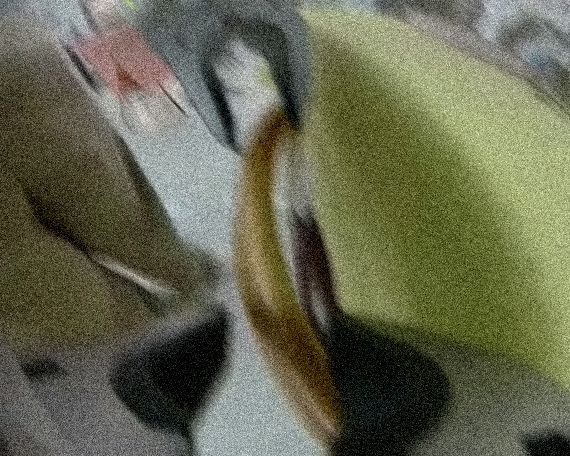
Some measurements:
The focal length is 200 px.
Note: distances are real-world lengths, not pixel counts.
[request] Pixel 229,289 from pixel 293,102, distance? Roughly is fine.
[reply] 77 cm
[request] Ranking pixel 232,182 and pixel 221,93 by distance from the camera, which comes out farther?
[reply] pixel 232,182
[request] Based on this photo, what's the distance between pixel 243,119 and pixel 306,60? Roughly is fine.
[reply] 147 cm
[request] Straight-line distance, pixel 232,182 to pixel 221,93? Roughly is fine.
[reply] 97 cm
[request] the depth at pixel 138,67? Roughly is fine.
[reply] 97 cm
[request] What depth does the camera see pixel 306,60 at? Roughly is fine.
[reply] 13 cm
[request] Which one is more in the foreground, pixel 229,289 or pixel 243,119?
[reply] pixel 229,289
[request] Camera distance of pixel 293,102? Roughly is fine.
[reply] 15 cm
